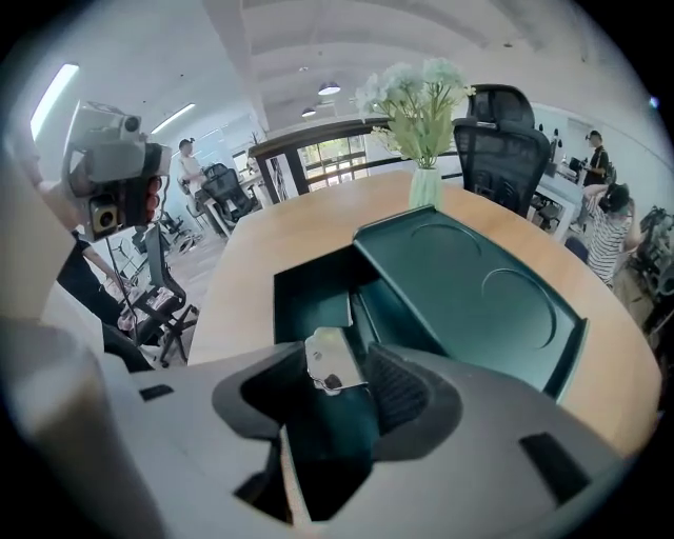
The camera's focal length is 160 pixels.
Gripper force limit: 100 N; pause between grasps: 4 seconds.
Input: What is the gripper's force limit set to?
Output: 100 N
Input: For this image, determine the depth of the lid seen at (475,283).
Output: That's 11.5 cm.
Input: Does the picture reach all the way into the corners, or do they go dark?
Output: The corners go dark, as the wide fisheye view fades to black there.
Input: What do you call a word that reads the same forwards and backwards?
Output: A palindrome
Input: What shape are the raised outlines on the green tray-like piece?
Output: Circular, like rings
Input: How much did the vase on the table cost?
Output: I can't tell what the vase cost from a photo.
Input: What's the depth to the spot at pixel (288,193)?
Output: It's 79.7 cm away.
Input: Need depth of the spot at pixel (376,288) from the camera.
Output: Roughly 21.0 cm.
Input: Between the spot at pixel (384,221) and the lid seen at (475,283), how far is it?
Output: Estimated: 12.3 cm.
